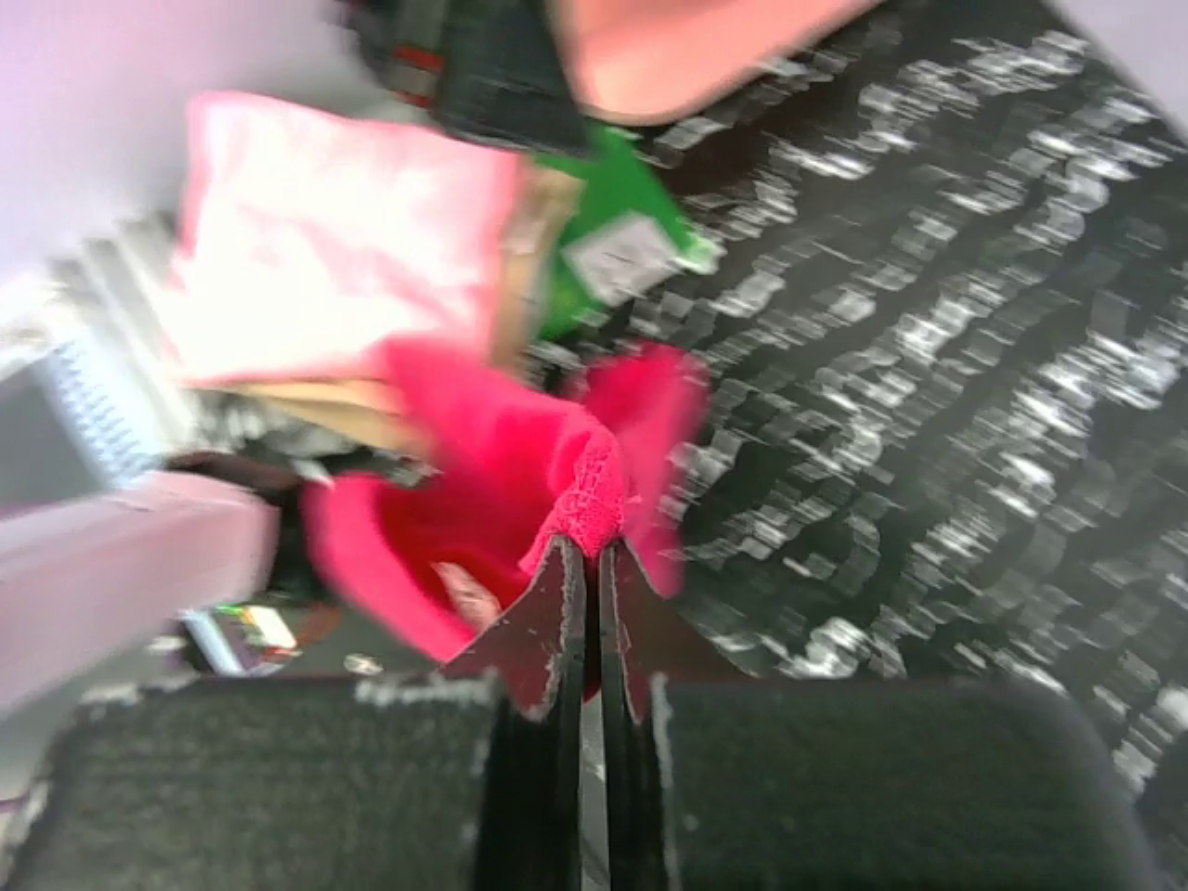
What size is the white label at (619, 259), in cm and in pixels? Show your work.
Real size ≈ 7.5 cm
Opposite edges: (582, 281), (664, 234)
Size in the image = √((664 − 582)² + (281 − 234)²) = 95 px
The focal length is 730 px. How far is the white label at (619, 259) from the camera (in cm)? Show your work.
Distance = focal length × real size ÷ size in the image = 730 × 7.5 ÷ 95 = 57.6 cm
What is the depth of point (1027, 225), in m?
0.589
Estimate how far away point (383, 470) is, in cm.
53.3
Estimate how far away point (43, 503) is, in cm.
52.0
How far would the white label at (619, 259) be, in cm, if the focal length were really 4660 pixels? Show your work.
Distance = focal length × real size ÷ size in the image = 4660 × 7.5 ÷ 95 = 367.9 cm
